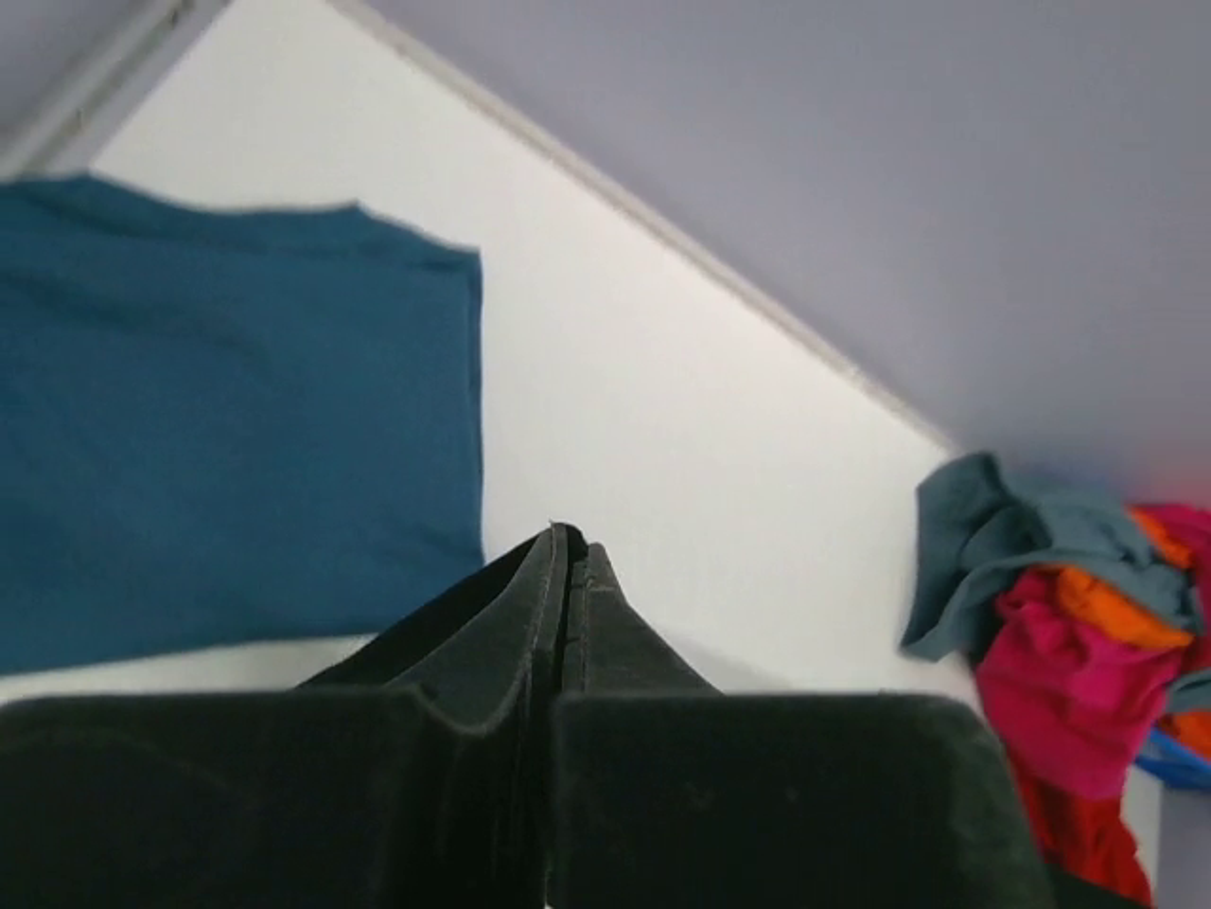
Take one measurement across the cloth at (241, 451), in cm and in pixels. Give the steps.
True span: about 24.7 cm
Edges: (241, 214), (241, 641)
Apparent span = 641 - 214 = 427 px
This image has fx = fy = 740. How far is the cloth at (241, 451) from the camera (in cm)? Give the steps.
Distance from the camera = focal length * true span / apparent span = 740 * 24.7 / 427 = 42.8 cm
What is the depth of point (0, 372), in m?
0.38
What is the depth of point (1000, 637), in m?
0.62
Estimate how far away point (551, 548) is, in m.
0.14
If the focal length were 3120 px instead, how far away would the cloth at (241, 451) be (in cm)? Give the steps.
Distance from the camera = focal length * true span / apparent span = 3120 * 24.7 / 427 = 180.5 cm
